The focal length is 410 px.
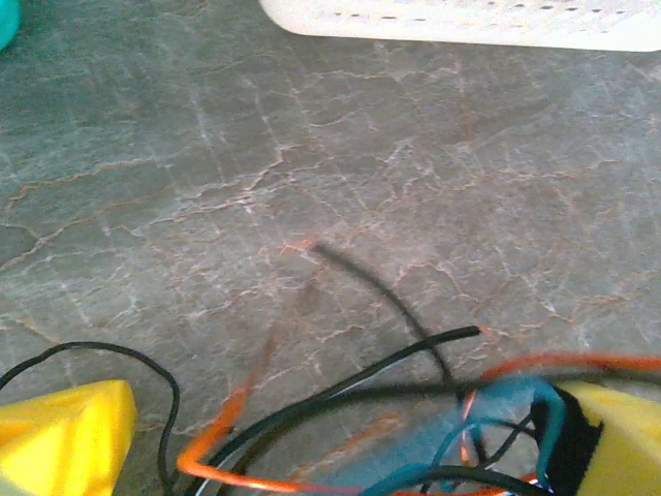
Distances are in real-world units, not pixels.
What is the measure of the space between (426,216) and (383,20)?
6.9 centimetres

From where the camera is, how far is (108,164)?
12.3 cm

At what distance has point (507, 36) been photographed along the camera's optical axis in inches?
6.19

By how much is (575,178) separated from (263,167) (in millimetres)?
135

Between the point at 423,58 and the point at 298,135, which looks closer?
the point at 298,135

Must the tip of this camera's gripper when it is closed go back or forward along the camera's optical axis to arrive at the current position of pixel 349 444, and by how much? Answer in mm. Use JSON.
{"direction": "forward", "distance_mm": 30}

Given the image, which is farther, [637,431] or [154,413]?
[154,413]

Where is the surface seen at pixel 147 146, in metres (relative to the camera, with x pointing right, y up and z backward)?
(-0.056, 0.032, -0.128)

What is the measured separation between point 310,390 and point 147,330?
0.051 metres

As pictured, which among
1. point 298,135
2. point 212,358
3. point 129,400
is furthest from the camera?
point 298,135

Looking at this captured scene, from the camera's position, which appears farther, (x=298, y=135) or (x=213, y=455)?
(x=298, y=135)

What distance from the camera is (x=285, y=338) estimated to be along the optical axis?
12.6 cm

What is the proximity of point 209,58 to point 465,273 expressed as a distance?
0.119 metres

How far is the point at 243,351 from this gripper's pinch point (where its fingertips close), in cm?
3.8

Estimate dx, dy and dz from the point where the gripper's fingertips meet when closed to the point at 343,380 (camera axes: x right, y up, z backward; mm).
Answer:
(4, -7, -34)

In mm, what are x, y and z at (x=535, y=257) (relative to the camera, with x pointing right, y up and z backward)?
(83, -3, -159)

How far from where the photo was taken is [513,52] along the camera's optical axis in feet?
0.598

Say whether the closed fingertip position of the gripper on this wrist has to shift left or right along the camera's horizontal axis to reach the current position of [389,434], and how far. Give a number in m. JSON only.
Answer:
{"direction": "right", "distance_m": 0.019}

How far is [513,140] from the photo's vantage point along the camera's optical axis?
170 mm

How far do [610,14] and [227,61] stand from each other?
13.8cm

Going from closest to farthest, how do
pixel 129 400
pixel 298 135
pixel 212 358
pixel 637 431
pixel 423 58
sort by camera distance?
pixel 637 431 → pixel 129 400 → pixel 212 358 → pixel 298 135 → pixel 423 58

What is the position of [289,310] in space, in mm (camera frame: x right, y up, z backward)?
(-11, -19, -128)

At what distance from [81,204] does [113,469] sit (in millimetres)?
73

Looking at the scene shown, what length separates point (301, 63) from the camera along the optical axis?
5.90 inches

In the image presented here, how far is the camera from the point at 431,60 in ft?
0.549

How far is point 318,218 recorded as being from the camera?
13.8 centimetres

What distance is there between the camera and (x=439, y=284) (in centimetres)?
14.5
